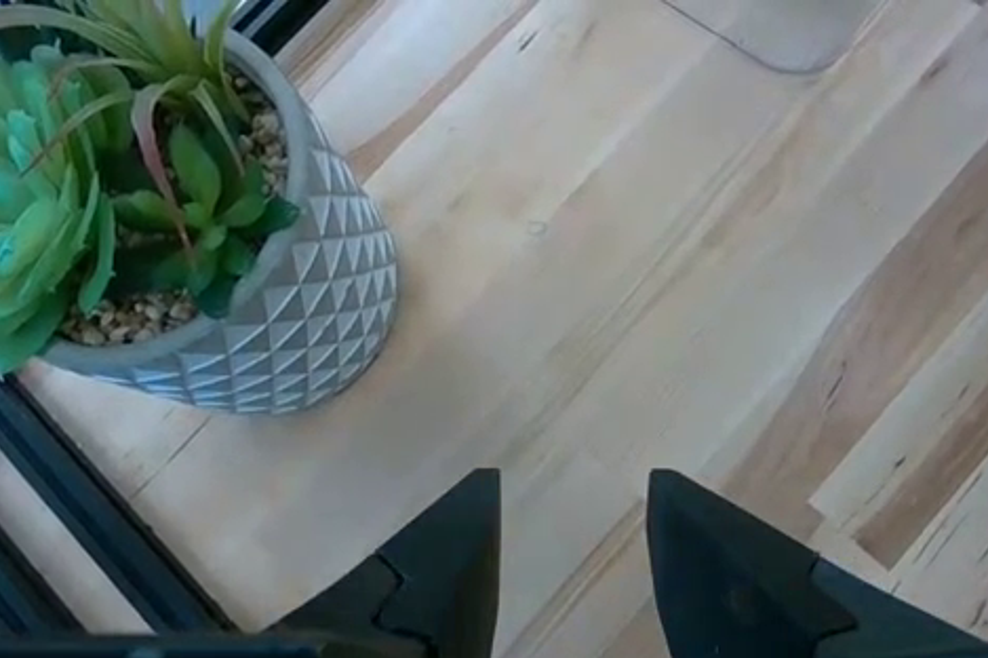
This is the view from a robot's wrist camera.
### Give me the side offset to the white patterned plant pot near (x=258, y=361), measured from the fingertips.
4.3 in to the left

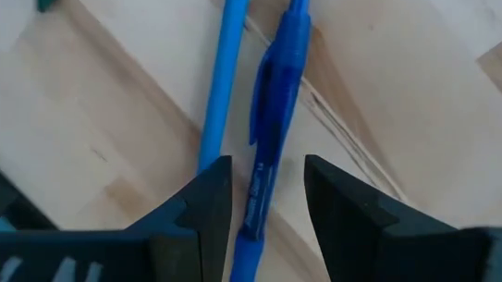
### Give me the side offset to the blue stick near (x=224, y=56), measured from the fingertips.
0.7 in to the left

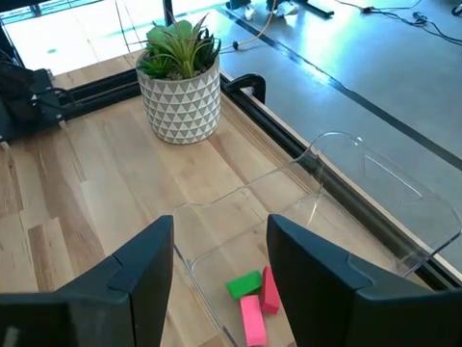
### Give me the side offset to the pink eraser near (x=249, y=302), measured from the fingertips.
2.1 in to the right

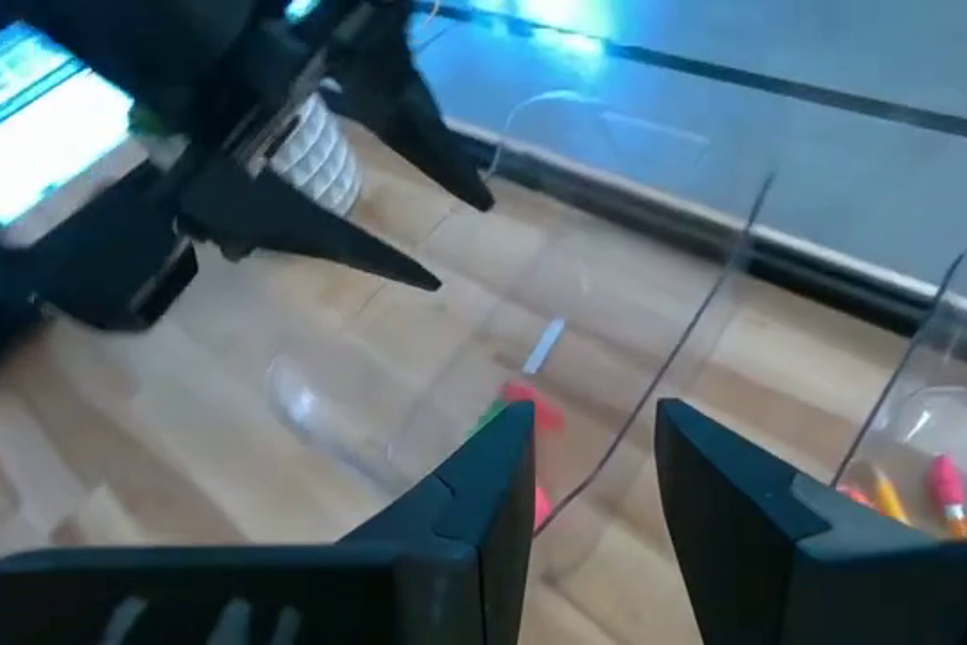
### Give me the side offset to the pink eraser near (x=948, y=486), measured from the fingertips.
7.4 in to the right

